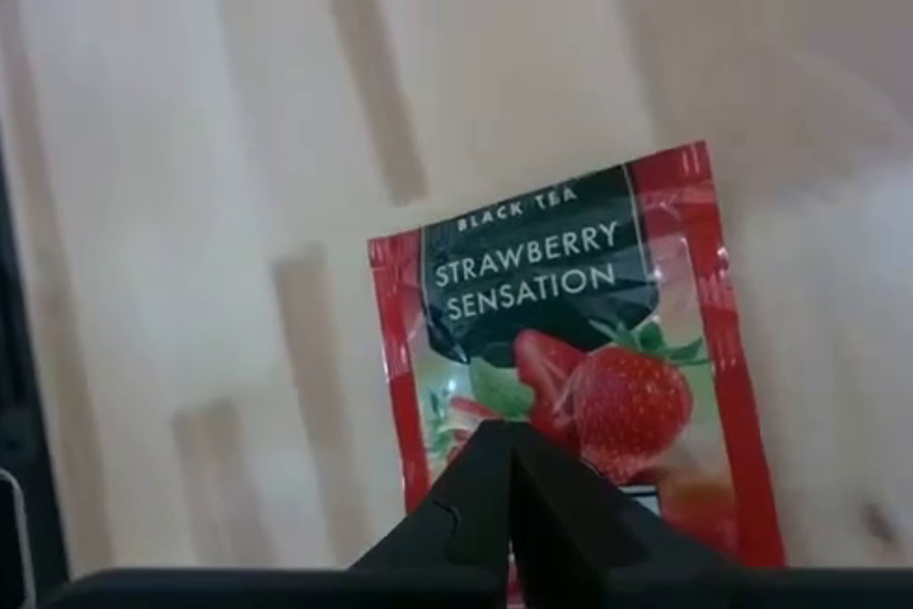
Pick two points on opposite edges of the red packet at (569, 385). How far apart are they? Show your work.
Actual size ≈ 5.3 cm
Edge pixels: (396, 419), (742, 353)
Size in the image = sqrt((742 - 396)^2 + (419 - 353)^2) = 352 px
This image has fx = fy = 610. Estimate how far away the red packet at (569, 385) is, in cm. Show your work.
Distance = focal length * actual size / size in the image = 610 * 5.3 / 352 = 9.2 cm
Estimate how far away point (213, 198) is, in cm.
12.0
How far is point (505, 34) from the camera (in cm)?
9.4
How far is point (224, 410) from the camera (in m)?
0.119
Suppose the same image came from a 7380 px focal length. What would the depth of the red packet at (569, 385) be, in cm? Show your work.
Distance = focal length * actual size / size in the image = 7380 * 5.3 / 352 = 111.1 cm
